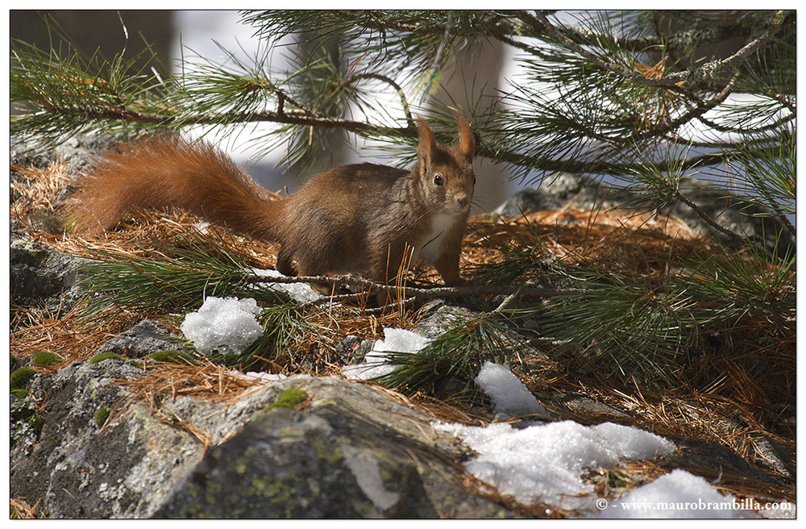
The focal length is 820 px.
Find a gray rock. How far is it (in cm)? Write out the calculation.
Position in the image: (240, 452)
Endpoints: (18, 444), (506, 513)
Apparent size = √((506 - 18)² + (513 - 444)²) = 493 px
True size ≈ 40.2 cm
Distance from the camera = focal length × true size / apparent size = 820 × 40.2 / 493 = 66.9 cm
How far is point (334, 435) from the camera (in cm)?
63.6
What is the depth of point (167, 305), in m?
0.961
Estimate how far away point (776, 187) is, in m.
0.853
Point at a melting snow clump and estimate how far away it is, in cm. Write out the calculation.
Position in the image: (551, 458)
Endpoints: (438, 431), (674, 448)
Apparent size = √((674 - 438)² + (448 - 431)²) = 237 px
True size ≈ 19.9 cm
Distance from the camera = focal length × true size / apparent size = 820 × 19.9 / 237 = 68.9 cm
